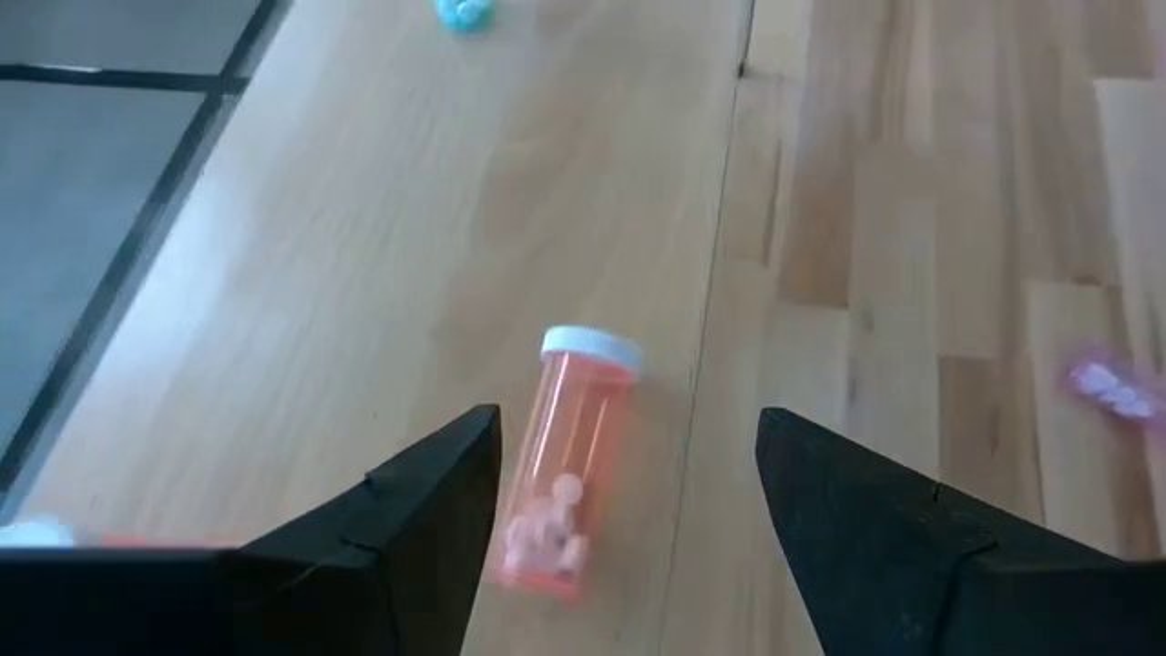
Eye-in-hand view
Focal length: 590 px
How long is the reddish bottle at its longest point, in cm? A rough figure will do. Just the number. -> 7
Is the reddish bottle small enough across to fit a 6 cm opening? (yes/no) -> yes
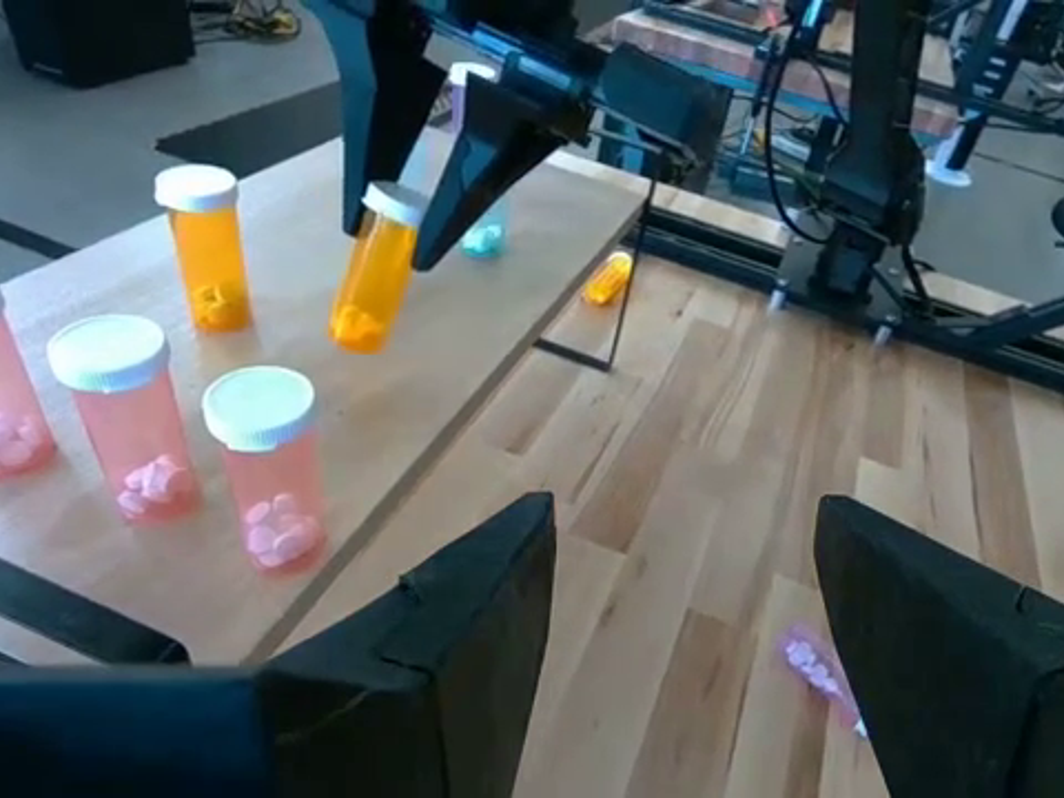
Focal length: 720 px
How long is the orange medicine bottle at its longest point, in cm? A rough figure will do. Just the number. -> 7
